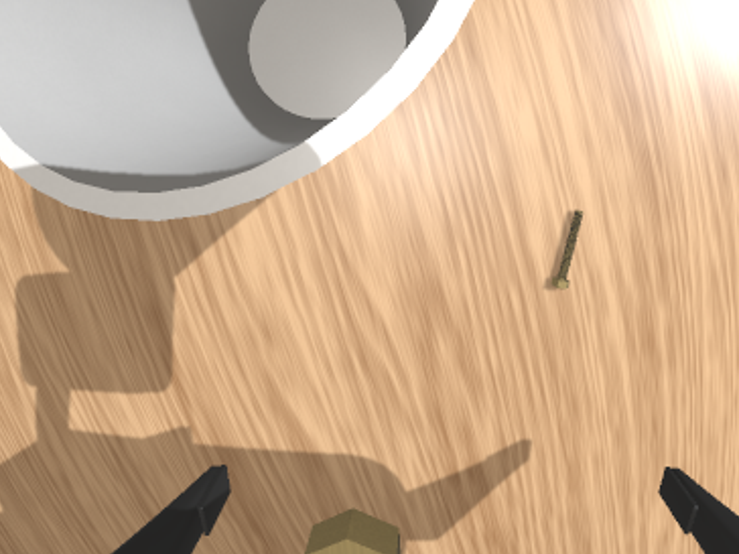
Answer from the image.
Quick one: depth of the bolt at (567, 254) (inches)?
5.6 inches.
How far away does the cup at (208, 3) sit from the point where this was shot (inches)?
4.4 inches.
The spot at pixel (413, 289) and the spot at pixel (57, 433): which is further from the camera?
The spot at pixel (57, 433).
What distance is there between the spot at pixel (413, 289) and the cup at (208, 3) (inches)?
3.8 inches.
What's the camera depth reading for the spot at pixel (128, 364) (inches)?
6.8 inches.
How far off is the spot at pixel (45, 439) from whoever took this picture (inches)?
7.3 inches.
